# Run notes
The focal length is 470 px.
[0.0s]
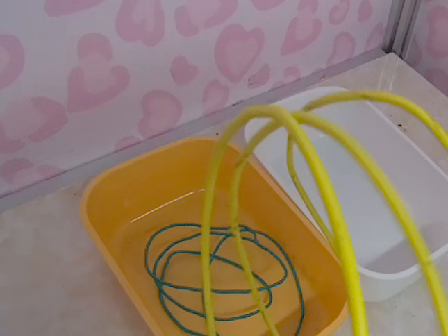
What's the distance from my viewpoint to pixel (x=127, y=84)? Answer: That's 57.9 cm.
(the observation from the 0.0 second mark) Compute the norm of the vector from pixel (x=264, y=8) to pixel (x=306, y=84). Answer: Around 13.1 cm, point to point.
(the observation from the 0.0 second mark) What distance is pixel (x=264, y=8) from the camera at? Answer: Somewhere near 61.9 cm.
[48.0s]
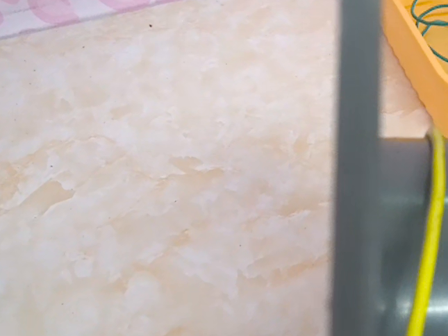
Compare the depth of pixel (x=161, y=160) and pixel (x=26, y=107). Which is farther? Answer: Pixel (x=26, y=107) is further.
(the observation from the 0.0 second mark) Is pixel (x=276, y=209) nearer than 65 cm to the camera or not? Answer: yes
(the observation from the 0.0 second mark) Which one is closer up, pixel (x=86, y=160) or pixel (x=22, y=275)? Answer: Pixel (x=22, y=275) is nearer the lens.
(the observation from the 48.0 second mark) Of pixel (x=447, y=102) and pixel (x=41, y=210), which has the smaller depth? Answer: Should be pixel (x=447, y=102).
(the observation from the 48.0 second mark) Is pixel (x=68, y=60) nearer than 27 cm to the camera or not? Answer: no
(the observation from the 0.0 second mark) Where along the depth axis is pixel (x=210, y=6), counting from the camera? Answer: Somewhere near 58.2 cm.
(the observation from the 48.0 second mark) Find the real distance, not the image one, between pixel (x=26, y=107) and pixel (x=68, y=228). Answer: Estimated: 15.2 cm.
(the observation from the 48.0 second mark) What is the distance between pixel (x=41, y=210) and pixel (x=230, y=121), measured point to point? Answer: Somewhere around 16.9 cm.
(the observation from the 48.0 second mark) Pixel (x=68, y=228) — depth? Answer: I'd say 40.6 cm.
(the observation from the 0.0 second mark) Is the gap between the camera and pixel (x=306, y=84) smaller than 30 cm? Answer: no
